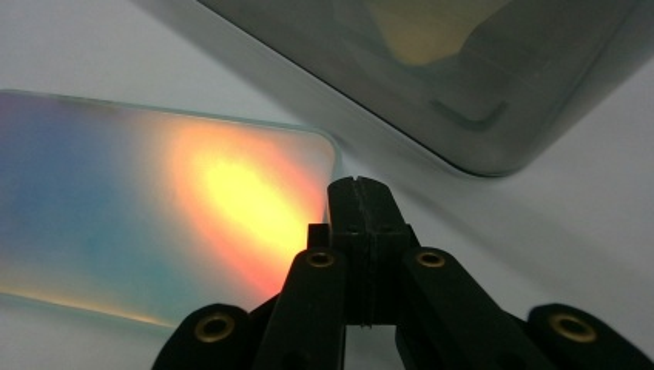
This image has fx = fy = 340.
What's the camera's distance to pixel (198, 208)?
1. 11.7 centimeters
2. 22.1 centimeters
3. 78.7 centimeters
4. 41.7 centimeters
1

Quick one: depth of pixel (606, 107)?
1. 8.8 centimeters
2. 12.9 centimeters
2

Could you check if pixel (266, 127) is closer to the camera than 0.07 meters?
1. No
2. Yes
1

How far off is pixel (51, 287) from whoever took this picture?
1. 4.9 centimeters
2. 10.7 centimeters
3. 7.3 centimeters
2

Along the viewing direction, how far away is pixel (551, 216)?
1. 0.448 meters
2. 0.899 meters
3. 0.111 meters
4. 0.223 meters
3

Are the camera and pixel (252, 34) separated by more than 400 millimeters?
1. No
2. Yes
1

